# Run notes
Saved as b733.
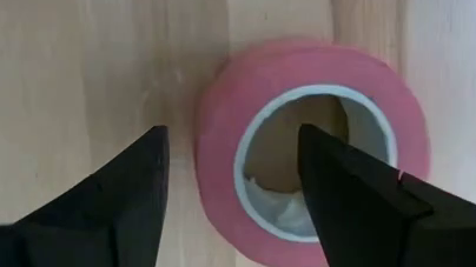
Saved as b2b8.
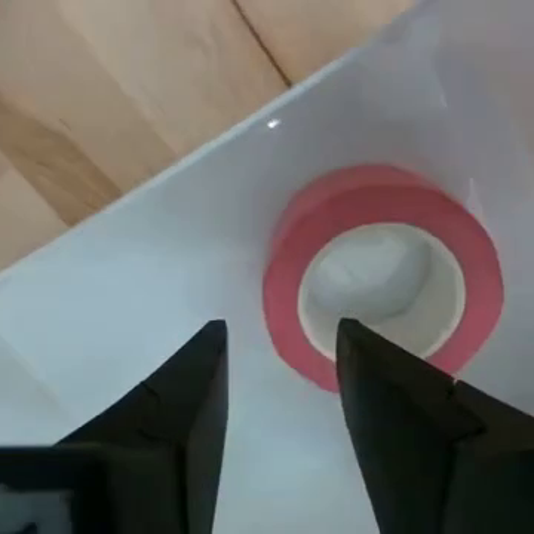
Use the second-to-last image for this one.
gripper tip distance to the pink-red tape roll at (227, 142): 1 cm
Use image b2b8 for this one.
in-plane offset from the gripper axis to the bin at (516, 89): right 6 cm; up 5 cm
